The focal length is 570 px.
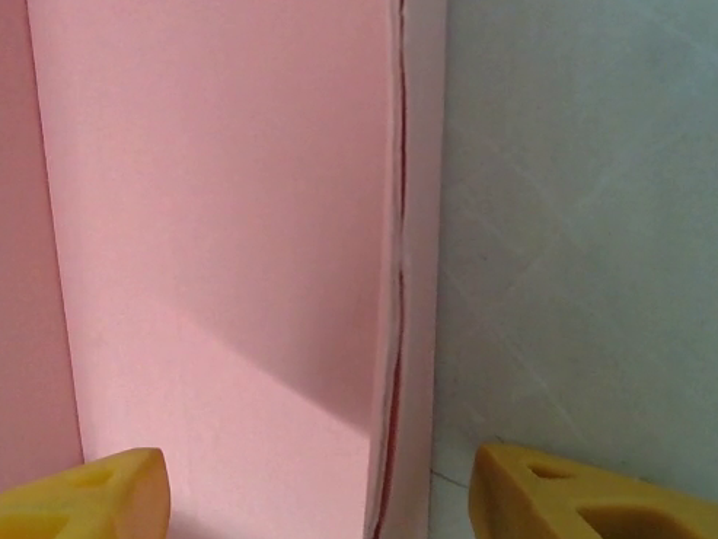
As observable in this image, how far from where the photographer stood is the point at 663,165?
73 millimetres

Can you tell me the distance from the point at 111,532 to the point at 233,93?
0.072 metres

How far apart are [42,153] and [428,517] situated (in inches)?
4.69

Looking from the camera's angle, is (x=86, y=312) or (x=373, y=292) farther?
(x=86, y=312)

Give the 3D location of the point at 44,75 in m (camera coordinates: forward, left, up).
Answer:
(0.127, 0.074, 0.046)

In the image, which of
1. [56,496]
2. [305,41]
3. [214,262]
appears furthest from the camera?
[214,262]

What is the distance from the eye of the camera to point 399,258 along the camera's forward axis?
0.282 ft

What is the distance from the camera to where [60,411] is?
148 millimetres

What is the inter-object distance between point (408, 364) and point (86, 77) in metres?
0.093

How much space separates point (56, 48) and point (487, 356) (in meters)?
0.113

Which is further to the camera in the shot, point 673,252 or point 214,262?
point 214,262

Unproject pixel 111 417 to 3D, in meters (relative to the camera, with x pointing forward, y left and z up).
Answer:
(0.143, 0.064, -0.038)

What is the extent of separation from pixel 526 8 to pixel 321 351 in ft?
0.207

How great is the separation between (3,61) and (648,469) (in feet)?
0.488

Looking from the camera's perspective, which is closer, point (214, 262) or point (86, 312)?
point (214, 262)

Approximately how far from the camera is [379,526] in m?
0.089

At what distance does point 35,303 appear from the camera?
0.138 meters

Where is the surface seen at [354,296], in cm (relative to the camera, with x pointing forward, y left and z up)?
(9.7, 0.1, -0.5)

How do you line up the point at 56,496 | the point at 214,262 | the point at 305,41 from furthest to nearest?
the point at 214,262, the point at 305,41, the point at 56,496

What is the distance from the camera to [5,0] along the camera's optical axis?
12.1cm

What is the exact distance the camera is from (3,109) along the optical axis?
0.411 feet

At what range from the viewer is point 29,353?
0.139 metres

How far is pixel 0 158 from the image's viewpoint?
0.415ft
